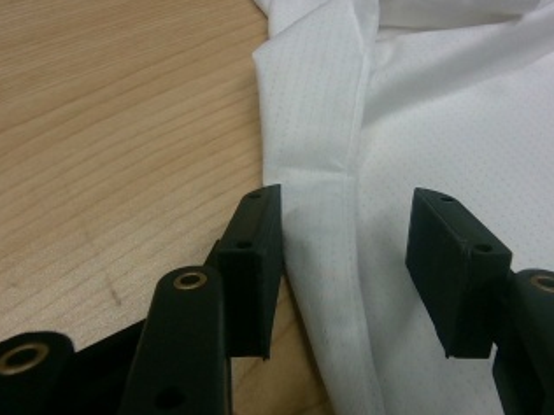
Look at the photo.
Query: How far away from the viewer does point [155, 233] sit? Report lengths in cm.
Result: It's about 11.7 cm away.
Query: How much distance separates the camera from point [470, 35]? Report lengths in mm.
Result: 144 mm or so.
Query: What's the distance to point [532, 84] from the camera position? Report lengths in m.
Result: Around 0.145 m.
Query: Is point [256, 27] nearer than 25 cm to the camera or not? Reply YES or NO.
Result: YES
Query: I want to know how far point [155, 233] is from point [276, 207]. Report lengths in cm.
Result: Around 4.3 cm.
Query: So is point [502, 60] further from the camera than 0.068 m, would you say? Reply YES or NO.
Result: YES
